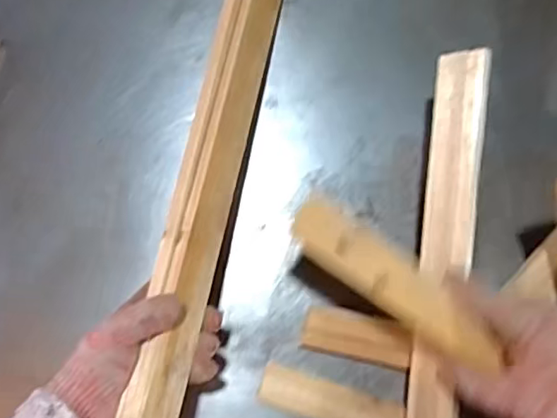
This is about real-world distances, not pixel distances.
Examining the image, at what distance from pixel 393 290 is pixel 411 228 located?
0.450 feet

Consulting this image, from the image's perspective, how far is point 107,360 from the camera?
0.42 meters

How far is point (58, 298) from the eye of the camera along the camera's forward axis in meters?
0.56

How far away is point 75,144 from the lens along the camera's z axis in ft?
1.94

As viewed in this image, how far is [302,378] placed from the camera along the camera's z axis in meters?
0.55

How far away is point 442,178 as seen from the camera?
0.53 meters

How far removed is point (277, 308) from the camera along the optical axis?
57.4 centimetres

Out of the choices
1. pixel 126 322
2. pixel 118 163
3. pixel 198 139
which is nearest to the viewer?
pixel 126 322

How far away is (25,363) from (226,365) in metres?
0.21

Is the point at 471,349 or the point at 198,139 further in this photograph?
the point at 198,139

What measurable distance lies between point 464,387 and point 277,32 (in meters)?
0.40

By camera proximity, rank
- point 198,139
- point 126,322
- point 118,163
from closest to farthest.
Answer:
point 126,322 < point 198,139 < point 118,163

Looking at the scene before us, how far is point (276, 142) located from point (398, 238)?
6.34 inches

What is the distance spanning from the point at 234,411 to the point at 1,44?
1.521 feet

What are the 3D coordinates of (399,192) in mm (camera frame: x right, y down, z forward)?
(120, -16, 599)

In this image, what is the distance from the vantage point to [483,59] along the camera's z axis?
20.65 inches

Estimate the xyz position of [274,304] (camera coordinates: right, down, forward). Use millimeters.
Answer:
(-6, 98, 575)

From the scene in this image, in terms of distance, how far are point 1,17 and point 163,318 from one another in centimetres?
40.2

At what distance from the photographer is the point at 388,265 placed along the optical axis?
1.518ft

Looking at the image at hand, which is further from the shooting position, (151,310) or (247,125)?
(247,125)

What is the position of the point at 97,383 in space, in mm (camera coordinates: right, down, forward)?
(-140, 136, 419)

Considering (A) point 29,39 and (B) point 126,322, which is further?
(A) point 29,39

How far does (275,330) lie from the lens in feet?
1.87
